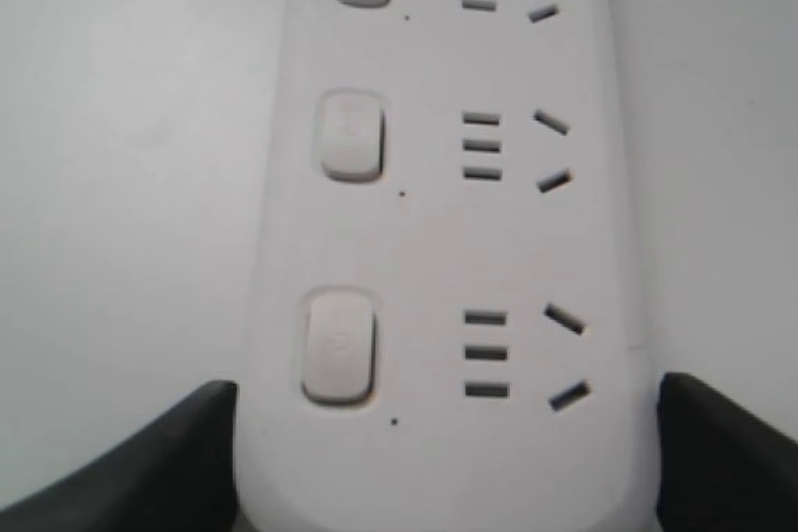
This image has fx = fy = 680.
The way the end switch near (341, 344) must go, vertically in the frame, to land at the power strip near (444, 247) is up.
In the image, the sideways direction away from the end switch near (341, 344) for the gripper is right.
